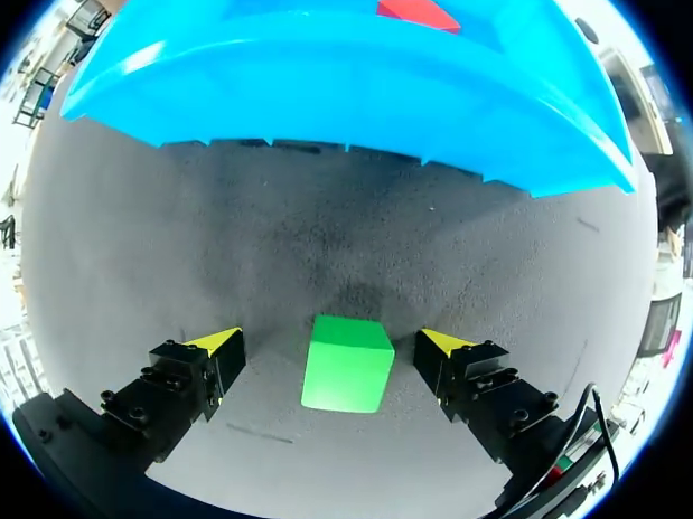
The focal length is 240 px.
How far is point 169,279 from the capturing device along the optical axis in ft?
0.326

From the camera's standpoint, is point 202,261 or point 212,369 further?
point 202,261

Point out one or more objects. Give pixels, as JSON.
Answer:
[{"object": "red cube", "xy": [414, 9]}]

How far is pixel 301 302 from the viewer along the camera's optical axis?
10.2cm

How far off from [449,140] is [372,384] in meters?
0.091

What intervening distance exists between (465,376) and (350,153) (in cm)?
9.8

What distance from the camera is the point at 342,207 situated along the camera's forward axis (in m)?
0.099

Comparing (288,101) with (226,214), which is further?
(226,214)

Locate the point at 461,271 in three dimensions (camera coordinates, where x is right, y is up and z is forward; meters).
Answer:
(0.054, -0.006, 0.102)

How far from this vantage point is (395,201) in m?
0.099

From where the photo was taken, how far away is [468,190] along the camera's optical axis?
0.325ft

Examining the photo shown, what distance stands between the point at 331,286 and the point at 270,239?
34 mm

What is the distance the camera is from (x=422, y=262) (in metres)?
0.101

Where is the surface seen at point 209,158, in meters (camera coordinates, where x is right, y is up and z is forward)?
(-0.067, 0.049, 0.095)

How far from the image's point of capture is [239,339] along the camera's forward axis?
0.098m

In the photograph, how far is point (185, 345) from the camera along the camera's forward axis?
68mm
